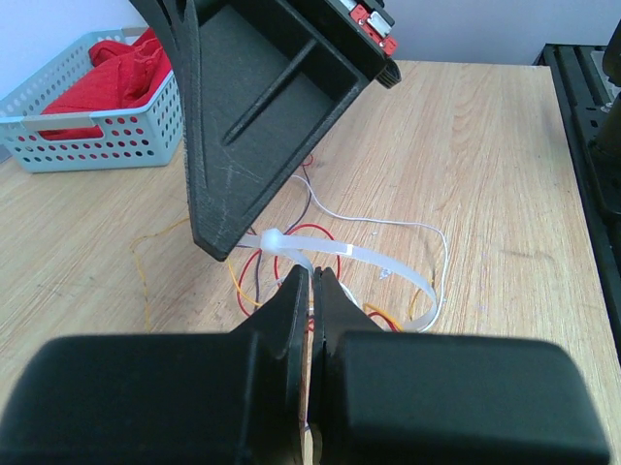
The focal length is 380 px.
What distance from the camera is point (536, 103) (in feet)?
1.645

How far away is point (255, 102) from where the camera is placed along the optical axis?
0.133 metres

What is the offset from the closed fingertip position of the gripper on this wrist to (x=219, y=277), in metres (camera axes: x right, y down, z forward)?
(-0.076, 0.022, 0.192)

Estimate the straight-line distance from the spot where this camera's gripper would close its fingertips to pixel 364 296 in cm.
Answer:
17.5

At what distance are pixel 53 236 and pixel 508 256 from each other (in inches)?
17.80

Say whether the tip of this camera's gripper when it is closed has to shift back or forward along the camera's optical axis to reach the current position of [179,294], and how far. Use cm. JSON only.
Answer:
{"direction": "forward", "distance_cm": 18.3}

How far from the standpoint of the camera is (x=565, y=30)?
60.1 cm

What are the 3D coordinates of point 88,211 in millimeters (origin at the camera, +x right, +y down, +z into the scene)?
(-250, -24, 424)

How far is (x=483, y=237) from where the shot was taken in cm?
34.8

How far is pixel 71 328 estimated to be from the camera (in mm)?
316

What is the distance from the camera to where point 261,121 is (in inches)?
5.26

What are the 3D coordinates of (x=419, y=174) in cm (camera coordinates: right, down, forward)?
(12.0, -6.5, 41.8)

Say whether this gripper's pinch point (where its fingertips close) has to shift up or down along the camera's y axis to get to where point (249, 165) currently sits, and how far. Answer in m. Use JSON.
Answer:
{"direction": "up", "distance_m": 0.041}

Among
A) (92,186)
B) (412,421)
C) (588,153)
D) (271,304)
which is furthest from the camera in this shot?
(92,186)

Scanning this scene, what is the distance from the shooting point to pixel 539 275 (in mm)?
313

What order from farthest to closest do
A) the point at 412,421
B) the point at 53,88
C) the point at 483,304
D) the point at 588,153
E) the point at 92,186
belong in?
the point at 53,88
the point at 92,186
the point at 588,153
the point at 483,304
the point at 412,421

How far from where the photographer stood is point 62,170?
0.481 metres

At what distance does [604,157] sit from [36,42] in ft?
2.563

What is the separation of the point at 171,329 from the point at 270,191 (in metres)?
0.224

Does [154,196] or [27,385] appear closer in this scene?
[27,385]

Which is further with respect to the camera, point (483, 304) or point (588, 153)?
point (588, 153)

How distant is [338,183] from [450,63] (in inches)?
13.79

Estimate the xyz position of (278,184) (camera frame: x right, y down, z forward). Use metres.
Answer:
(-0.011, -0.017, 0.131)

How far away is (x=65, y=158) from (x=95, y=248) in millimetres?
161

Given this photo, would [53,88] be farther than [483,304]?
Yes

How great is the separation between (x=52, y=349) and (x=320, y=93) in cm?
13.1

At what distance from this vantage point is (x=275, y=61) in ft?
0.459
